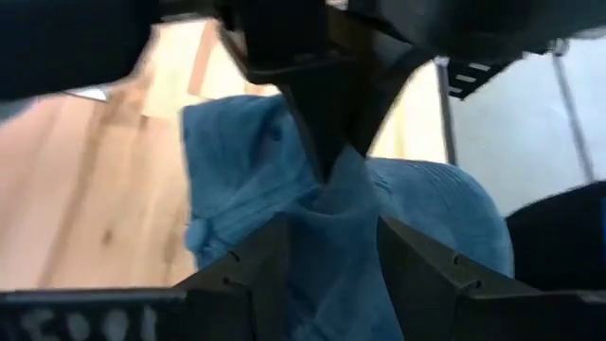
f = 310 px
Prompt: In this picture, how far from the camera is the spot at pixel (336, 23)? Reply in plain English.
Response: Looks like 124 mm.

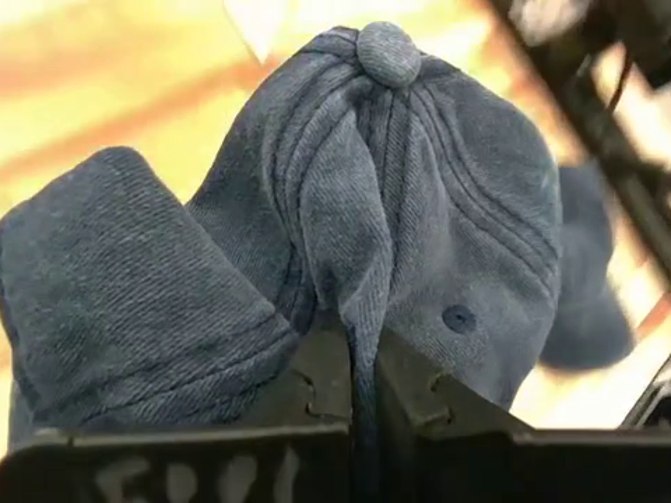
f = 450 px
Prompt: In this picture, how far from the camera is the spot at pixel (510, 372)? Reply in plain English.
Response: Looks like 120 mm.

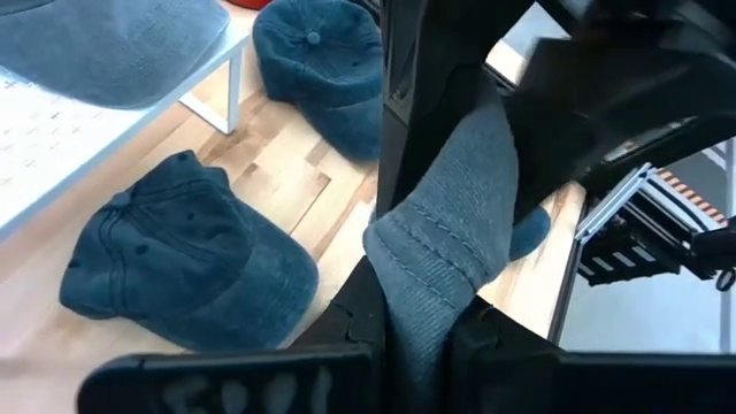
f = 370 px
Prompt: In this picture, how far from the camera is the spot at pixel (544, 132)? Reply in plain English.
Response: Looks like 98 mm.

